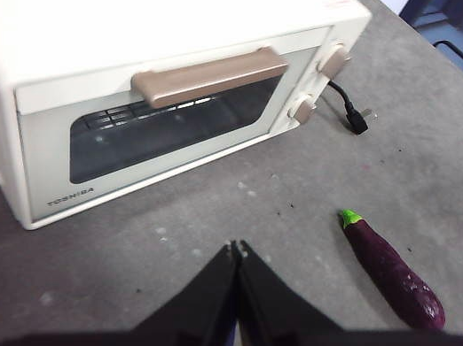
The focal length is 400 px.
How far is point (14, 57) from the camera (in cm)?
23.5
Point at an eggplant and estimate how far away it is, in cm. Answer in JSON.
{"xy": [404, 289], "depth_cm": 45.0}
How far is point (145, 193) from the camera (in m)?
0.453
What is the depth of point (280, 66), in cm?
34.6
